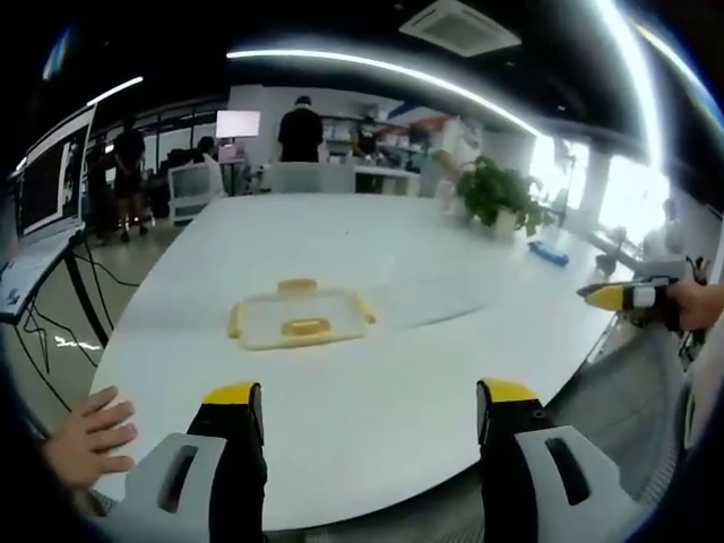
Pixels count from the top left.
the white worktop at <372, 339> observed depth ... 31 cm
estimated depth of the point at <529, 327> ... 36 cm
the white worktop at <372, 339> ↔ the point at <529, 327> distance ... 29 cm
